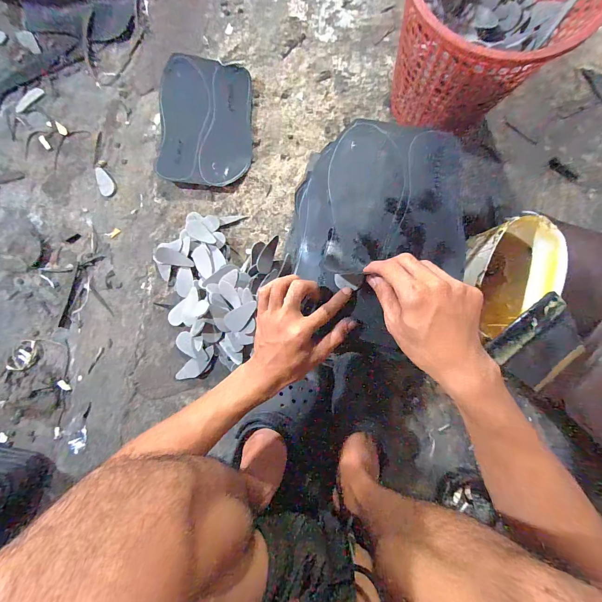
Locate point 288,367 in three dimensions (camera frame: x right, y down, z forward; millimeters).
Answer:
(-15, 79, 356)

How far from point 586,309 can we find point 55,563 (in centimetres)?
80.2

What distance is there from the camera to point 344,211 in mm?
386

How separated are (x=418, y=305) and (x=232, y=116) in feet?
1.880

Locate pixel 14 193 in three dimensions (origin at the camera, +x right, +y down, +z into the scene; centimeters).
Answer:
(-64.3, -24.0, 67.3)

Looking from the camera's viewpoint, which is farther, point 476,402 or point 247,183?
point 247,183

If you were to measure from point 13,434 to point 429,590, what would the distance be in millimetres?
770

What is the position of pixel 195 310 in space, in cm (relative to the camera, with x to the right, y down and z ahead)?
(-19.7, 1.9, 55.9)

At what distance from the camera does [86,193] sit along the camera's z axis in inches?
26.81

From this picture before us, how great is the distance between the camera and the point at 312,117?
24.63 inches

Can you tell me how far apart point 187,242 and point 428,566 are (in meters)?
0.550

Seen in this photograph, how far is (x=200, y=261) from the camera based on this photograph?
56.2 centimetres

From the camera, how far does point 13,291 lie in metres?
0.663

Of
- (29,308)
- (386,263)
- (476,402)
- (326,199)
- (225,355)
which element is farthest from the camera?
(29,308)

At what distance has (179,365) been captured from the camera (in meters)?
0.570

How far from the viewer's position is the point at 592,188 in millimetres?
590

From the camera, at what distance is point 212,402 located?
0.347 m

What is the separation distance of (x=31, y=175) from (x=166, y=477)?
832 mm

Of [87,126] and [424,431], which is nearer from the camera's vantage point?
[424,431]

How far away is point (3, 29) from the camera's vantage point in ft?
2.348

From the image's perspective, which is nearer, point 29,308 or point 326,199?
point 326,199

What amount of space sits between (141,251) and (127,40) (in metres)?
0.525

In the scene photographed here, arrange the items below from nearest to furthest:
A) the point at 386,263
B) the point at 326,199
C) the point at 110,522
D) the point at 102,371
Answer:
the point at 110,522
the point at 386,263
the point at 326,199
the point at 102,371
